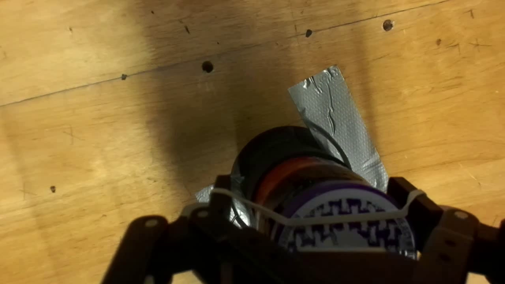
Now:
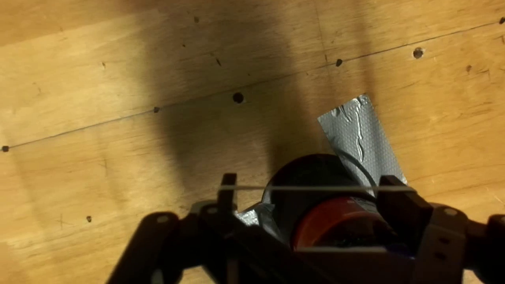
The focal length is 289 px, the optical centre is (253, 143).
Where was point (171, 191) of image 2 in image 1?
[139, 161]
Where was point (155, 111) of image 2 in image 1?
[123, 78]
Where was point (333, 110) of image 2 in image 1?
[303, 81]
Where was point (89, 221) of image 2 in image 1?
[53, 191]
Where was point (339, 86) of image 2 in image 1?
[309, 57]
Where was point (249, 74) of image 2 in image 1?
[218, 43]
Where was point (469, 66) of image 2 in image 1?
[439, 40]
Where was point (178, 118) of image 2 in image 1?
[146, 86]
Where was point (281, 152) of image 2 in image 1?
[251, 123]
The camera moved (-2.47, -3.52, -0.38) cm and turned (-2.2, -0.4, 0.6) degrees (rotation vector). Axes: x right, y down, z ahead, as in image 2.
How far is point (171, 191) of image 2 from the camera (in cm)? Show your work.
In image 1: (139, 161)
Lens distortion: small
With the camera's turn undone = (139, 161) rotated by (2.2, 0.4, -0.6) degrees = (142, 151)
Disparity in y = 151 - 191 = -40 px
Pixels from centre = 151 - 143 = 8 px
Depth = (focal length · move down - pixels from centre · move ahead) / disparity = (289 · (-3.52) - 8 · (-0.38)) / (-40) = (-1017.28 - (-3.04)) / (-40) = -1014.24 / (-40) = 25.4 cm
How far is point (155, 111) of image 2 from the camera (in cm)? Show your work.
In image 1: (123, 78)
Lens distortion: small
With the camera's turn undone = (123, 78) rotated by (2.2, 0.4, -0.6) degrees = (123, 68)
Disparity in y = 68 - 111 = -43 px
Pixels from centre = 68 - 143 = -75 px
Depth = (focal length · move down - pixels from centre · move ahead) / disparity = (289 · (-3.52) - (-75) · (-0.38)) / (-43) = (-1017.28 - 28.5) / (-43) = -1045.78 / (-43) = 24.3 cm
